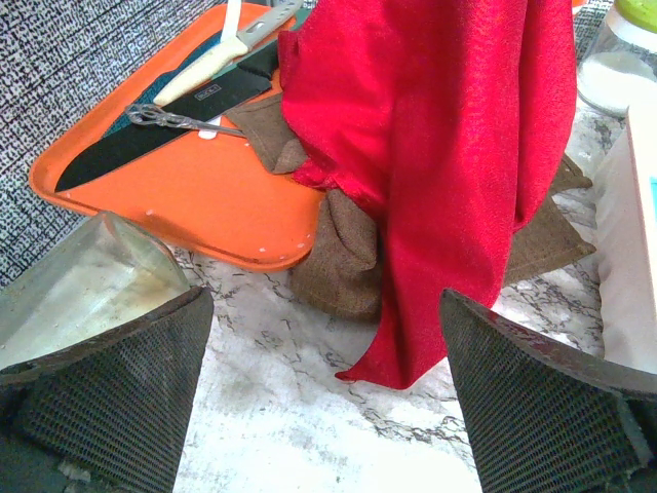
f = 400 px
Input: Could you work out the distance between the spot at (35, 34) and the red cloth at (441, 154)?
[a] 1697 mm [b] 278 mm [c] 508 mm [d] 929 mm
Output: b
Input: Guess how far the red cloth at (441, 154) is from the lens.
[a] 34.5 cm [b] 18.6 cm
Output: b
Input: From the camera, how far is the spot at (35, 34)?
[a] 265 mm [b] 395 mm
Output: a
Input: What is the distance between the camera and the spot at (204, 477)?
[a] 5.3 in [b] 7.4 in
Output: b
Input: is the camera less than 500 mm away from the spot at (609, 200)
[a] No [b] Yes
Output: b
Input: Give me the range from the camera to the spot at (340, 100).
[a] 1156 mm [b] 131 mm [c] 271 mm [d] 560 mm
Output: c
